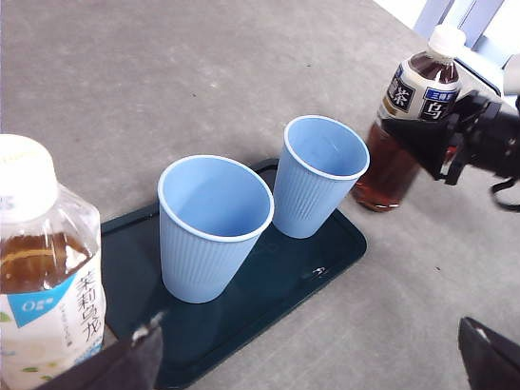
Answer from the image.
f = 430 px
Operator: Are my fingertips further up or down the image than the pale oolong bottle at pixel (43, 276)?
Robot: down
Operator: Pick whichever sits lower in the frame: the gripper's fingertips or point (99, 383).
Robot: point (99, 383)
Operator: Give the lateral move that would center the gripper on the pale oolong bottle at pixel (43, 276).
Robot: 11.0 cm left
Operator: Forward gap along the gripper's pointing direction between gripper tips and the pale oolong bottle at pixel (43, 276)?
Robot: approx. 5.3 cm
